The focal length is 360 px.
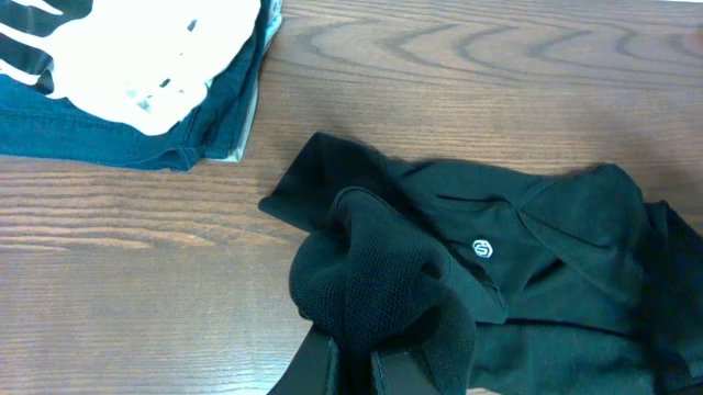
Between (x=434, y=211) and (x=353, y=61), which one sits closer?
(x=434, y=211)

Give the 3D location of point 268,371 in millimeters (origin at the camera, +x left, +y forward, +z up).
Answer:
(80, 331, -162)

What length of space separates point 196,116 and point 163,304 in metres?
0.180

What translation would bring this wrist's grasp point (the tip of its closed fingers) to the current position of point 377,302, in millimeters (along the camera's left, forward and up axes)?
(-7, -6, 8)

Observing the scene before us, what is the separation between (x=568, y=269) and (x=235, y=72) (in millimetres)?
400

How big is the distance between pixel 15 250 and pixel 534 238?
51.6 centimetres

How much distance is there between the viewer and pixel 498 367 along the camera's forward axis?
13.67 inches

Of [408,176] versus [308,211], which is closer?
[308,211]

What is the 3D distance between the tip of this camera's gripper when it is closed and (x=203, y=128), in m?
0.285

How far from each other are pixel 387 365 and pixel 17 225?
0.433m

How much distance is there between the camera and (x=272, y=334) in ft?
1.119

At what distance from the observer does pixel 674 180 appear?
45.0 cm

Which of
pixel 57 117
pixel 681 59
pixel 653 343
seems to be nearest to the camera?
pixel 57 117

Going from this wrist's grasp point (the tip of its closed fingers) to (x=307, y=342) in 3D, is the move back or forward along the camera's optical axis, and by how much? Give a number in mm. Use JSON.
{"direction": "back", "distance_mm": 22}

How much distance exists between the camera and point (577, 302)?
14.83 inches

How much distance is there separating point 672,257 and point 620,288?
0.221ft

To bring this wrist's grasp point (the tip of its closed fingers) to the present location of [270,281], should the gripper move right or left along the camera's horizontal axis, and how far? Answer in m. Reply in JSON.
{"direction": "left", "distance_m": 0.082}

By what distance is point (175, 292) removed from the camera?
0.342 meters

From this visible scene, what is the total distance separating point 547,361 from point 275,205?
0.316 meters

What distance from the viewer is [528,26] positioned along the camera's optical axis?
1.631ft

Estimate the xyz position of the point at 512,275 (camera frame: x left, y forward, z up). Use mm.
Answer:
(-163, 367, -81)

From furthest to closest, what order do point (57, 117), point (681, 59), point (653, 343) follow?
1. point (681, 59)
2. point (653, 343)
3. point (57, 117)

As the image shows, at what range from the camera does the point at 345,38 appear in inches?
17.83

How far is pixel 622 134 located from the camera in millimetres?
462

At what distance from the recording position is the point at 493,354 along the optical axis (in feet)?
1.151

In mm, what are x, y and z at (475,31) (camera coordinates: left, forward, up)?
(-164, 482, 227)
